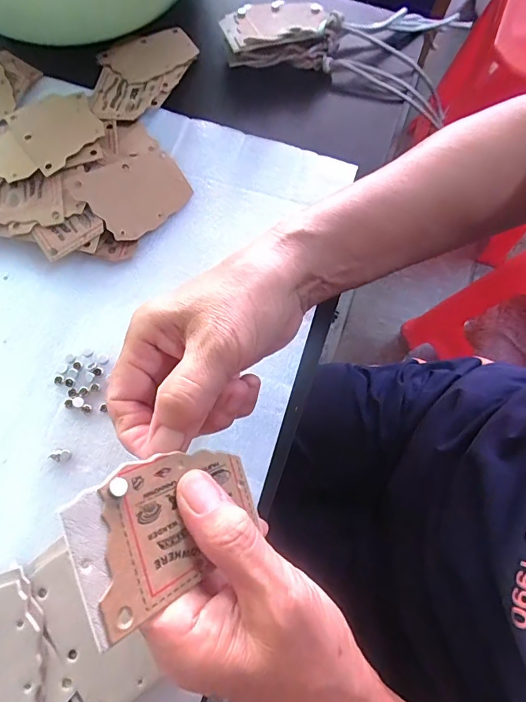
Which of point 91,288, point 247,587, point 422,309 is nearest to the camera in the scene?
point 247,587

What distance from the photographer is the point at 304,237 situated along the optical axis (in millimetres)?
218

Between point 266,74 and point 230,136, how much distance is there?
0.266 feet

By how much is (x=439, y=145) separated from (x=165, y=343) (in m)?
0.206

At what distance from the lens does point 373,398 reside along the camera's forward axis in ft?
1.449

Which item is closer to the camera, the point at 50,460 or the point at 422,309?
the point at 50,460

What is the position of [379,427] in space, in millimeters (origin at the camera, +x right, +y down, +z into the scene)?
(120, 79, 431)

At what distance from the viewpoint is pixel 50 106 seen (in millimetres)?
324

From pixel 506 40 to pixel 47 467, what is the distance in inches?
40.36

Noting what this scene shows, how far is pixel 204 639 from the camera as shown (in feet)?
0.511

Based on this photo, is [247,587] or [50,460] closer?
[247,587]

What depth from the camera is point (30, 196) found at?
297mm

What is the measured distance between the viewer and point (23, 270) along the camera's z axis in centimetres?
29.6

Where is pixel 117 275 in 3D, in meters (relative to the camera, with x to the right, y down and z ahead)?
(-0.103, -0.054, 0.297)

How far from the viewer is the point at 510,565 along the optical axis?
232 millimetres

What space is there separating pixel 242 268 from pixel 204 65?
0.904 ft

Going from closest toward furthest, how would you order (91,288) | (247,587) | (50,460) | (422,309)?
(247,587) → (50,460) → (91,288) → (422,309)

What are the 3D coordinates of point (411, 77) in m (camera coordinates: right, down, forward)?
(0.134, -0.246, 0.376)

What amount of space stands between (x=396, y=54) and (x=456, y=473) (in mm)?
361

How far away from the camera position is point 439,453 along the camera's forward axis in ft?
1.172

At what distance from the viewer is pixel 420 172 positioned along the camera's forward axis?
0.250 meters

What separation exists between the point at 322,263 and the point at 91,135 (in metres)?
0.209

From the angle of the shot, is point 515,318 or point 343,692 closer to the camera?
point 343,692
